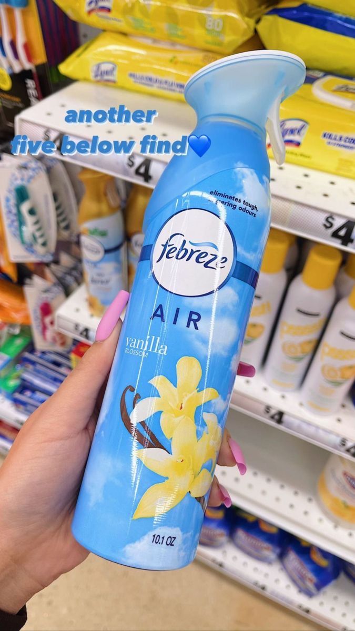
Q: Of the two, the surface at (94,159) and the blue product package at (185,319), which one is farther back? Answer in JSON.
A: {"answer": "surface at (94,159)"}
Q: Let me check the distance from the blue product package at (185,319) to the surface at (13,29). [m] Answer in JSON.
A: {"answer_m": 0.23}
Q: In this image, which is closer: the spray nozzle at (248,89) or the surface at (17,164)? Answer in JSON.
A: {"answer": "spray nozzle at (248,89)"}
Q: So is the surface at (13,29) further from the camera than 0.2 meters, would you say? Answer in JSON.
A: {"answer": true}
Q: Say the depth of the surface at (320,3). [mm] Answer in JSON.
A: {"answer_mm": 343}
